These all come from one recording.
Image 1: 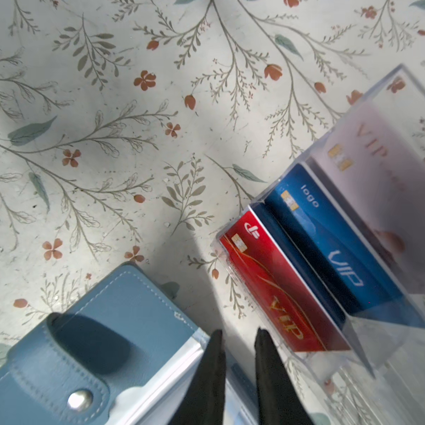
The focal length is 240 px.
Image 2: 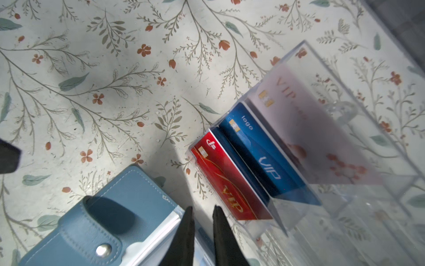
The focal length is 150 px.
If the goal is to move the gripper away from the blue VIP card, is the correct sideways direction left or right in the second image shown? Left
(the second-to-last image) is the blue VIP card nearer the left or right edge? Right
